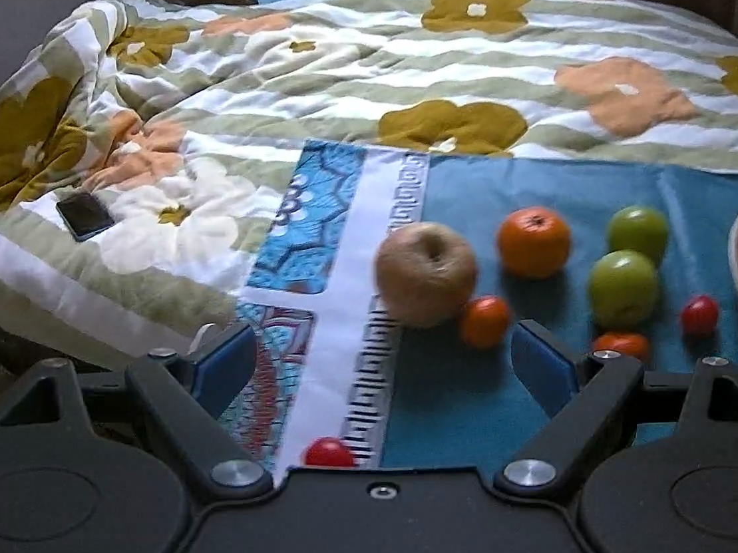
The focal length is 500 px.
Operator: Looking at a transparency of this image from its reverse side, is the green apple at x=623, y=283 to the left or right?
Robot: Left.
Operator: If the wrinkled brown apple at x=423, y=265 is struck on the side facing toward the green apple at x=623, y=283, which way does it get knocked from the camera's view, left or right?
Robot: Left.
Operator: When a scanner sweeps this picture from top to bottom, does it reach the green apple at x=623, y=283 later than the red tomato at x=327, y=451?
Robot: No.
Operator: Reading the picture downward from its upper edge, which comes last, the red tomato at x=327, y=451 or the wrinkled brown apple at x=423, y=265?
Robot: The red tomato.
